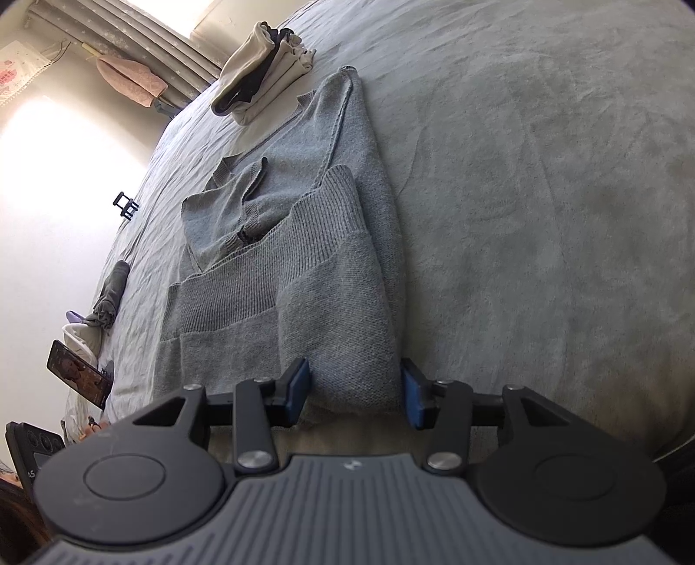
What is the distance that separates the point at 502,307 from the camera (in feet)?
0.445

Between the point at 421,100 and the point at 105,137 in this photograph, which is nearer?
the point at 421,100

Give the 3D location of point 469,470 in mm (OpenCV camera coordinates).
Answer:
(24, 36, 54)

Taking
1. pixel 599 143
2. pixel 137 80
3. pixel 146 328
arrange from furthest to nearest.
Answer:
pixel 137 80 > pixel 146 328 > pixel 599 143

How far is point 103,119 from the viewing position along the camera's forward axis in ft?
5.552

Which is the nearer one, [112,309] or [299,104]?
[299,104]

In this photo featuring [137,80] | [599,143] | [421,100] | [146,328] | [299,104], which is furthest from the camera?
[137,80]

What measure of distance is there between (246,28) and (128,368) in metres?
2.587

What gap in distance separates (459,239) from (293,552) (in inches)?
6.27

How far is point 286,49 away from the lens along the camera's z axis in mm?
424

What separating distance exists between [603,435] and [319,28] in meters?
0.875

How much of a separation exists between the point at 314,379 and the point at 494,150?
165 millimetres

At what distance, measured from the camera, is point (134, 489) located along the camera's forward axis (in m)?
0.042

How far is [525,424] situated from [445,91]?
0.251 m

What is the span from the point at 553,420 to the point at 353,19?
69.2 cm

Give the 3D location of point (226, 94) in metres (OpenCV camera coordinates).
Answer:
(-0.224, -0.350, 0.476)

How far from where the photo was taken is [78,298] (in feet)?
4.515

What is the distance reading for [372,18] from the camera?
414 mm

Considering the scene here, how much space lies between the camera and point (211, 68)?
1.946 m

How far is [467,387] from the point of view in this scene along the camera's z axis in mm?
89

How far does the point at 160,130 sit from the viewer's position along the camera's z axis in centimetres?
215.1

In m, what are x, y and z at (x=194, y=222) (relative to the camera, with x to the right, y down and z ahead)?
(-0.205, -0.087, 0.385)
